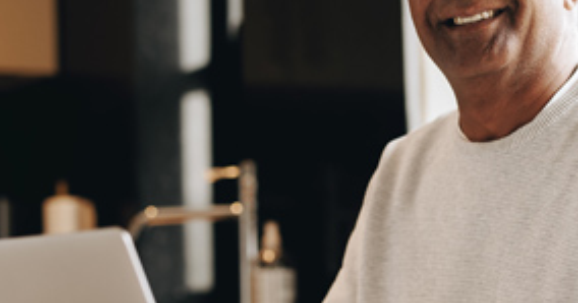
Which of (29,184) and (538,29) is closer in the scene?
(538,29)

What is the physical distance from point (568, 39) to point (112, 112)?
2346 millimetres

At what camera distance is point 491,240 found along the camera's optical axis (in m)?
1.46

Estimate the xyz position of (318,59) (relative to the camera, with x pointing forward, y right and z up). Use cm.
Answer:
(338, 8, 24)

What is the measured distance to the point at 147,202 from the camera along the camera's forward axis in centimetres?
354

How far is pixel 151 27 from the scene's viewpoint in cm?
360

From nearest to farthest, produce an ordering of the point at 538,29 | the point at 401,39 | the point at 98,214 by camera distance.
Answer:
the point at 538,29
the point at 401,39
the point at 98,214

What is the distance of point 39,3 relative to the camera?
13.4ft

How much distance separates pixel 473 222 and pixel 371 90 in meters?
1.82

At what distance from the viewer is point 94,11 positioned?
12.7 ft

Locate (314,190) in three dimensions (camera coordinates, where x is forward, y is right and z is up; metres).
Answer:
(3.40, 0.07, -0.10)

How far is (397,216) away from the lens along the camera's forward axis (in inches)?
64.3

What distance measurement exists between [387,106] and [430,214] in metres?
1.73

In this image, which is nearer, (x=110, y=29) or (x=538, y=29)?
(x=538, y=29)

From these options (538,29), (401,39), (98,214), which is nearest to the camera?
(538,29)

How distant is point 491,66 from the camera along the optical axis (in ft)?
4.91

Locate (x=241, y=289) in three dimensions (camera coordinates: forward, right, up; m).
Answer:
(3.42, -0.13, -0.37)

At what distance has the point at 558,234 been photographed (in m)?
1.36

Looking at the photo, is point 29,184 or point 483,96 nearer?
point 483,96

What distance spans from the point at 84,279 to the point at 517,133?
695 mm

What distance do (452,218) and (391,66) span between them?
1780 millimetres

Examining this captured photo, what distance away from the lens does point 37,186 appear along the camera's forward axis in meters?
4.22

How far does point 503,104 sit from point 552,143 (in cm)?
10
